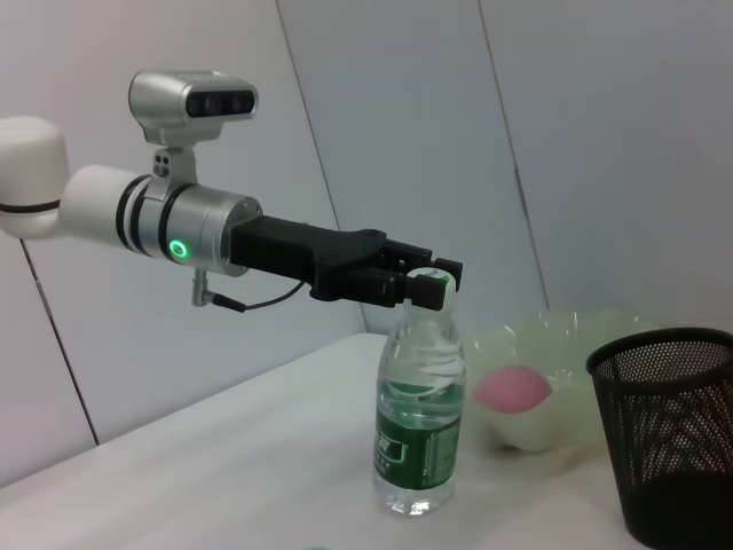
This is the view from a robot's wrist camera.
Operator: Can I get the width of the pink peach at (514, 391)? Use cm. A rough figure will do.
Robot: 6
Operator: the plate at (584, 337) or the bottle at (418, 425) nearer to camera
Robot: bottle
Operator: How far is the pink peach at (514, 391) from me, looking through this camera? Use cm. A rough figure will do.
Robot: 53
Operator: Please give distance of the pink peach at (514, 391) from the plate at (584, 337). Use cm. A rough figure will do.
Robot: 15
